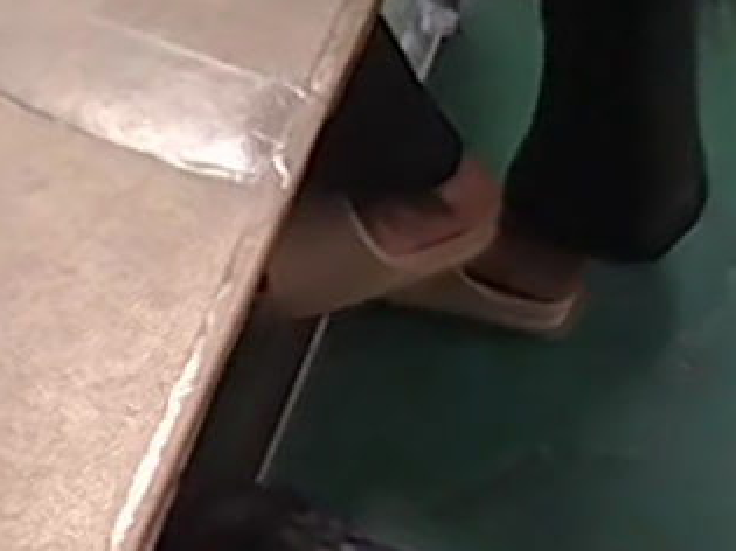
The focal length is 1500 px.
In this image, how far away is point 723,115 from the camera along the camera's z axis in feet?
4.846

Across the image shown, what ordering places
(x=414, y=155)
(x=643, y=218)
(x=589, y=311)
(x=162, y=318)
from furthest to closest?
1. (x=589, y=311)
2. (x=643, y=218)
3. (x=414, y=155)
4. (x=162, y=318)

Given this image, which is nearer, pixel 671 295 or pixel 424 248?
pixel 424 248

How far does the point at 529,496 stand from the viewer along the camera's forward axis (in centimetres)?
141.9

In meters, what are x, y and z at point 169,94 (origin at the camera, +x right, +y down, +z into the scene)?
(-0.073, -0.067, 0.549)

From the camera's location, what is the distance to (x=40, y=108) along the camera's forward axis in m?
0.546

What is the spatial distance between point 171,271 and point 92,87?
8.0 centimetres

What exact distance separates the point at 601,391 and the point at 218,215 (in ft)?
3.056

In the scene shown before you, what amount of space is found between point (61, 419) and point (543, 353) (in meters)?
0.949

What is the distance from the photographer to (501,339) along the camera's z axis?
1409mm

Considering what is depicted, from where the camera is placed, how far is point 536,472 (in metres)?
1.419

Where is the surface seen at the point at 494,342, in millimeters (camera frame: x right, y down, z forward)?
(116, 62, 1408)

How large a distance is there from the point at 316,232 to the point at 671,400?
42.7 cm

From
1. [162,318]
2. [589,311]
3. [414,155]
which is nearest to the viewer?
[162,318]

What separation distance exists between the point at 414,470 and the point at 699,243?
0.345 meters

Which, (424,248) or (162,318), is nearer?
(162,318)

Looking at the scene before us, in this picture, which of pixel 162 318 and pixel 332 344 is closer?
pixel 162 318

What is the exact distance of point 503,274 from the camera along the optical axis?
1.362 m

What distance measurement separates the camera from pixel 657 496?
141.7 centimetres

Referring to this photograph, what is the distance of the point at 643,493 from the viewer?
1419 millimetres

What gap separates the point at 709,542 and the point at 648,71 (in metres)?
0.511

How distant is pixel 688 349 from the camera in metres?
1.440

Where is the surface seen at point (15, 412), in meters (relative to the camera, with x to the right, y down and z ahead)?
(-0.120, 0.047, 0.501)
